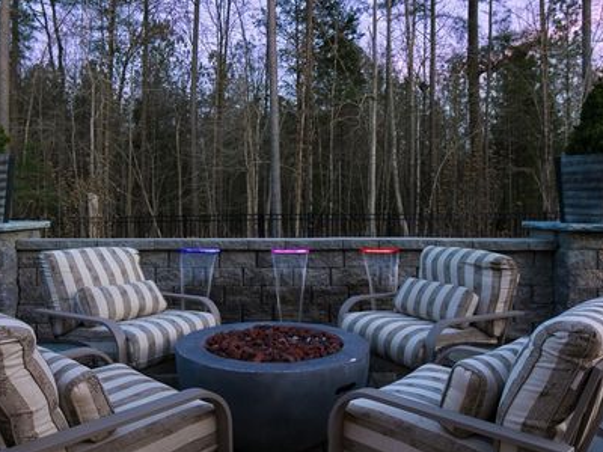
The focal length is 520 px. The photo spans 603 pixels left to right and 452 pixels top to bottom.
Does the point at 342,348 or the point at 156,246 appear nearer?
the point at 342,348

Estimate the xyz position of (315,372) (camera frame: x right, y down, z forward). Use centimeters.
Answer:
(6, 65, 238)

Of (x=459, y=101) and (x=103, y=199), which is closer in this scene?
(x=103, y=199)

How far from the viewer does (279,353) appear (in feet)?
8.38

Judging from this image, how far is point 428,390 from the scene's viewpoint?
206 centimetres

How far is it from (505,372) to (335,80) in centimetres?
1262

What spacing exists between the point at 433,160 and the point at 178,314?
890 centimetres

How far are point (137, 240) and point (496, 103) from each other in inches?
490

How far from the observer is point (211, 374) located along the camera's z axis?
2.39 m

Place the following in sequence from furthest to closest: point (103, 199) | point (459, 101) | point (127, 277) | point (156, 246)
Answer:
point (459, 101), point (103, 199), point (156, 246), point (127, 277)

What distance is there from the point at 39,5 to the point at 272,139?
31.9 ft

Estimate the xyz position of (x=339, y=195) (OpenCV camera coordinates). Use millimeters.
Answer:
(1277, -1058, 17716)

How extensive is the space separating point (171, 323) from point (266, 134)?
12.3 metres

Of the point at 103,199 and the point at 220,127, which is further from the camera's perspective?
the point at 220,127

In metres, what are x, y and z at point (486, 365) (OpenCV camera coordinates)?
(0.59, 0.45, 1.74)

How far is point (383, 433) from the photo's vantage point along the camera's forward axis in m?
1.79

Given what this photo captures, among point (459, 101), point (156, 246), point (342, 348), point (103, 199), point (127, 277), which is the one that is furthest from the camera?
point (459, 101)

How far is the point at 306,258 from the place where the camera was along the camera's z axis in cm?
480

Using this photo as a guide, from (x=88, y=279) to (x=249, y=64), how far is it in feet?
38.1

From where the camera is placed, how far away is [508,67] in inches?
525

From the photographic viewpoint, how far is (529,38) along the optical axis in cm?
1270

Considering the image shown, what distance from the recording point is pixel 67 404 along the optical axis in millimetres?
1550

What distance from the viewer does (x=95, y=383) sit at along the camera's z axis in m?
1.63
